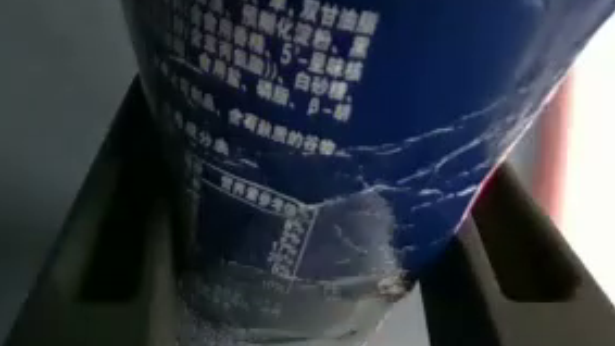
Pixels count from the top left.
checking depth order, the spot at pixel (20,253) or the spot at pixel (51,5) nearer the camera? Answer in a sentence. Answer: Checking the spot at pixel (20,253) against the spot at pixel (51,5), the one with less depth is the spot at pixel (20,253).
What's the depth of the spot at pixel (48,35) in this frame? Answer in a sentence. Answer: The camera's distance to the spot at pixel (48,35) comes out to 29.1 centimeters.
What's the camera depth reading for the spot at pixel (44,188)? Answer in a sentence. Answer: The range from the camera to the spot at pixel (44,188) is 25.5 centimeters.
distance from camera to the spot at pixel (20,118)? Answer in a sentence. Answer: The range from the camera to the spot at pixel (20,118) is 26.7 centimeters.
Distance from camera to the spot at pixel (55,116): does it exceed 40 centimeters? Return a boolean. Answer: False
The spot at pixel (42,44) — depth? Answer in a sentence. Answer: Seen from the camera, the spot at pixel (42,44) lies at a depth of 28.7 centimeters.
How far are the spot at pixel (20,118) and the spot at pixel (20,253) from each other? Answer in a sentence. Answer: The direct distance between the spot at pixel (20,118) and the spot at pixel (20,253) works out to 5.6 centimeters.
